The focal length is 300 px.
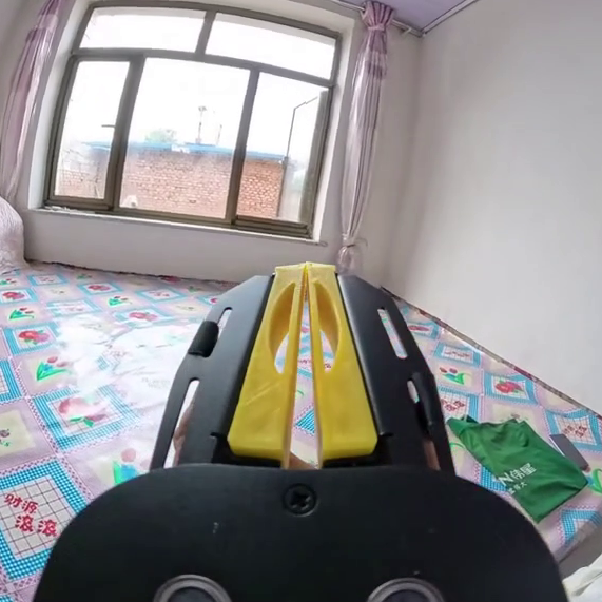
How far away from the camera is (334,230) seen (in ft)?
7.36

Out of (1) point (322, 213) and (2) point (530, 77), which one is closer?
(2) point (530, 77)

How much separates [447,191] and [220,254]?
5.429ft

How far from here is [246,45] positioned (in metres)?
1.83

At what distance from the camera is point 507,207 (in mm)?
1344

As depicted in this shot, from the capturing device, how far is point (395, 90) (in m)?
1.93

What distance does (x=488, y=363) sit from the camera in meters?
1.38

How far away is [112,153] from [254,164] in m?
1.16

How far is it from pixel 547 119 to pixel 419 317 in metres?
1.46

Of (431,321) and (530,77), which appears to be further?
(431,321)

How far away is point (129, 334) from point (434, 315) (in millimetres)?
1818

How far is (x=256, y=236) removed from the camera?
2096 mm

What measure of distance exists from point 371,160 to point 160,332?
70.22 inches

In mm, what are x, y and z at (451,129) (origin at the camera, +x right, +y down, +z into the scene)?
(1049, -1169, 1673)

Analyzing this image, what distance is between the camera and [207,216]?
87.27 inches

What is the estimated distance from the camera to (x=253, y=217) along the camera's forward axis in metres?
2.28

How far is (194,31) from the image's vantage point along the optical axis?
168.6cm

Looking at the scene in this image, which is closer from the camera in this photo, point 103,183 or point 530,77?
point 530,77

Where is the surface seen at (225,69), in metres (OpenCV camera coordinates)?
(-0.625, -1.819, 1.862)

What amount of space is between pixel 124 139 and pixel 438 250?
8.147 feet

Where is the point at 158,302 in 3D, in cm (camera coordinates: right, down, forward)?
(-82.2, 1.9, 161.1)
